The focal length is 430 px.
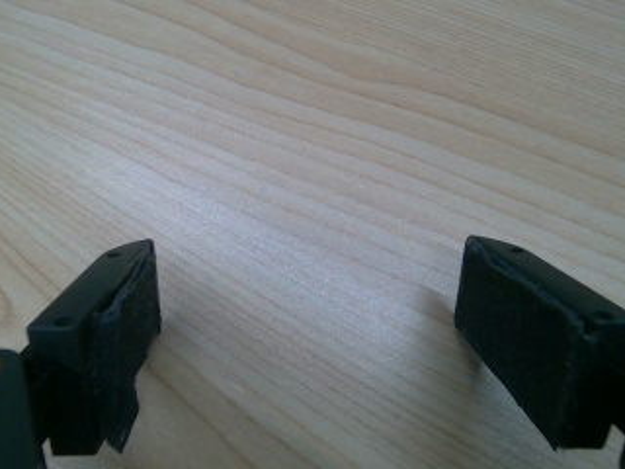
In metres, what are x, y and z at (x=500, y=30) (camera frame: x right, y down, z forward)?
(0.070, -0.077, 0.166)

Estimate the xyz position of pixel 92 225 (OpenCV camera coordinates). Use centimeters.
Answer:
(-6.1, -0.2, 11.1)

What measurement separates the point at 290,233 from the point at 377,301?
29mm

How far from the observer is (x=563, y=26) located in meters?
0.170

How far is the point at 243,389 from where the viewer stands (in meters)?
0.095

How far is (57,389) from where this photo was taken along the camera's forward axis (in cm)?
5.9

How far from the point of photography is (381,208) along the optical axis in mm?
121

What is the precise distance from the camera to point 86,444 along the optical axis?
6.3 cm

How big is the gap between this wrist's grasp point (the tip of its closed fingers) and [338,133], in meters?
0.046

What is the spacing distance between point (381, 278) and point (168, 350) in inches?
2.19

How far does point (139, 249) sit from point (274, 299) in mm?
36

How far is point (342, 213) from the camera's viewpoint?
11.9 cm

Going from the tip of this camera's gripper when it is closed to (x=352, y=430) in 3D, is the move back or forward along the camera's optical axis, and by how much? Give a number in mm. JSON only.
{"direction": "back", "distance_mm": 20}

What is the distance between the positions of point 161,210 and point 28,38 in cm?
9.6

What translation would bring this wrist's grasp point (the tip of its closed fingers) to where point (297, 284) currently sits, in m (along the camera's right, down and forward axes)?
(-0.002, 0.004, -0.005)

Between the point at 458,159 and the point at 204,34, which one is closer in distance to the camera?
the point at 458,159

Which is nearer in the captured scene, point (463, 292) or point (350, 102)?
point (463, 292)

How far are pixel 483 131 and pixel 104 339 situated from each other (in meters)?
0.124

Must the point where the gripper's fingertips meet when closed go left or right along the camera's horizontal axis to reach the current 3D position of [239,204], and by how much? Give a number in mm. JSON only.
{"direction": "left", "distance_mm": 19}

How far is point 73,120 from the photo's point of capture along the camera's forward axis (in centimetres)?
12.9

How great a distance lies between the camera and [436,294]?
0.361 feet

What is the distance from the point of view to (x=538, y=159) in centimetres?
13.4

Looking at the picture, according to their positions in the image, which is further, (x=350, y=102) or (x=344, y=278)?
(x=350, y=102)

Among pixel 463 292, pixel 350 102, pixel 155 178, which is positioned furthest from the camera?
pixel 350 102

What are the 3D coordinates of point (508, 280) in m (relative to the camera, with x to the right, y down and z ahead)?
(0.035, 0.008, 0.079)

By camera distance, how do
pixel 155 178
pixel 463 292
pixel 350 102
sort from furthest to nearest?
pixel 350 102, pixel 155 178, pixel 463 292

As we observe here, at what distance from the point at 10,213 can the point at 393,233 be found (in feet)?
0.350
